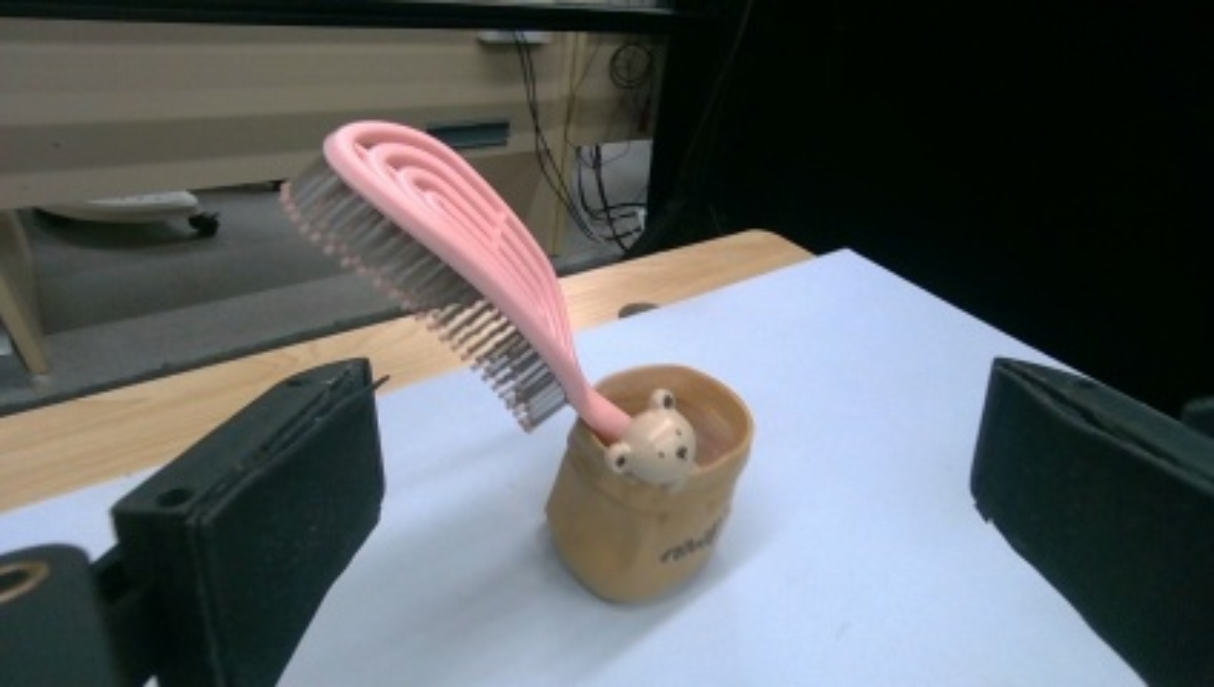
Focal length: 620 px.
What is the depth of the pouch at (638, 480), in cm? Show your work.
Real size ≈ 7.5 cm
Opposite edges: (567, 455), (729, 512)
Size in pixels = √((729 − 567)² + (512 − 455)²) = 172 px
Depth = focal length × real size ÷ size in pixels = 620 × 7.5 ÷ 172 = 27.0 cm
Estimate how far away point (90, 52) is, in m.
0.993
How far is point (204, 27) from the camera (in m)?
1.062
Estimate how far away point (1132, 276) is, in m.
0.951
